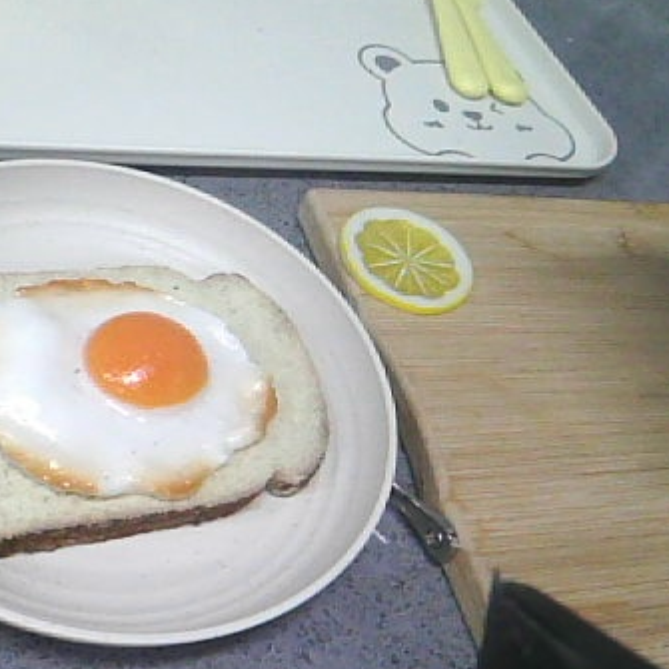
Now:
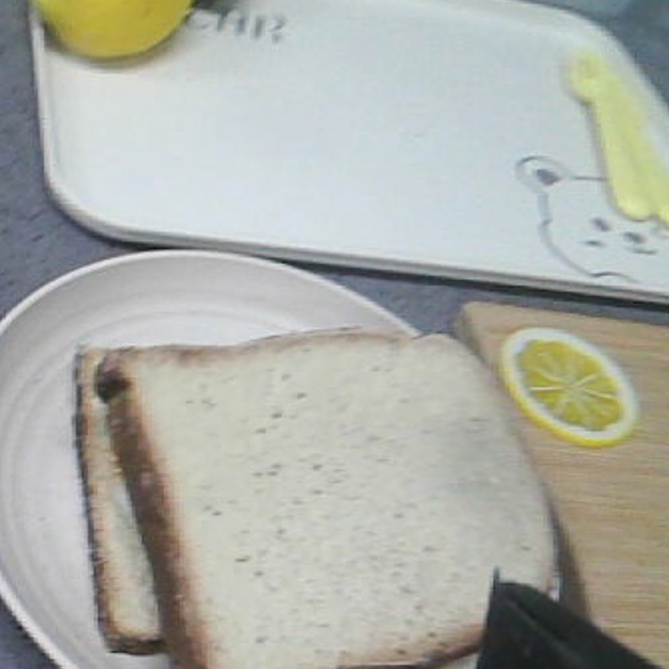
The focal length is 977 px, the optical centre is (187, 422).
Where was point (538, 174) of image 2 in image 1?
[378, 61]
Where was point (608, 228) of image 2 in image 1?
[446, 108]
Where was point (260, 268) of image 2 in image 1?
[101, 175]
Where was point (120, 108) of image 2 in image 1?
out of view
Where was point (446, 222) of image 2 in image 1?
[287, 115]
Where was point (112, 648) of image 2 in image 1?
out of view
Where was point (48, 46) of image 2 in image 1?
out of view
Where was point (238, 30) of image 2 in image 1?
out of view
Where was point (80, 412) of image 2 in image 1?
out of view
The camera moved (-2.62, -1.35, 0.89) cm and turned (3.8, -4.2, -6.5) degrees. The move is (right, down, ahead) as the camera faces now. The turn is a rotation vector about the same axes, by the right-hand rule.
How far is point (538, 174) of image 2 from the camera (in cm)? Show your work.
Match in image 1: (378, 61)
Lens distortion: small
Corrected for the turn = (378, 61) rotated by (-3.8, 4.2, 6.5) degrees = (485, 155)
Disparity in x = 485 − 538 = -53 px
Pixels from centre = 485 − 187 = 298 px
Depth = (focal length × move right − pixels from centre × move ahead) ÷ disparity = (977 × (-2.62) − 298 × 0.89) ÷ (-53) = (-2559.74 − 265.22) ÷ (-53) = -2824.96 ÷ (-53) = 53.3 cm
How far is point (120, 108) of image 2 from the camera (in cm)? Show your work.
Match in image 1: out of view, so can't triangulate
Estimated depth ≈ 46.2 cm
